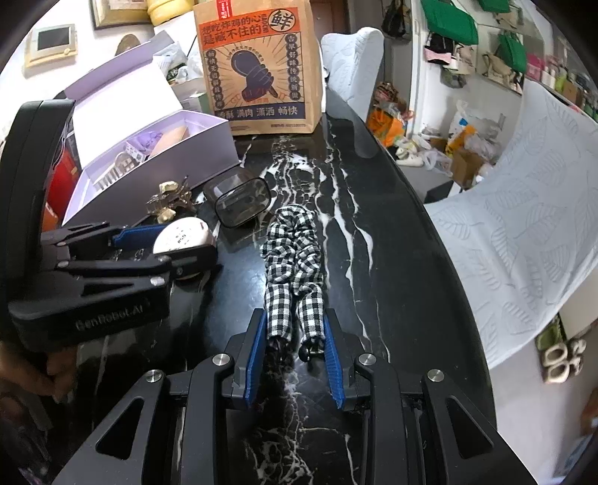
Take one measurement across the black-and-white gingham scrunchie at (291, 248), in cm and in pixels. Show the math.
Actual size: about 3.5 cm
Opposite edges: (265, 275), (320, 270)
Size in the image = sqrt((320 - 265)^2 + (275 - 270)^2) = 55 px
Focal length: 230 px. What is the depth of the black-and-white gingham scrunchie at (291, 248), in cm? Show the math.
Distance = focal length * actual size / size in the image = 230 * 3.5 / 55 = 14.6 cm
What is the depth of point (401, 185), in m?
0.20
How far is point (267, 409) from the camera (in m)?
0.10
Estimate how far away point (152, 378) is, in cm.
6.1
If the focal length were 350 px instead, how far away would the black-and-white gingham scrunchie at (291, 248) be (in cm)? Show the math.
Distance = focal length * actual size / size in the image = 350 * 3.5 / 55 = 22.3 cm
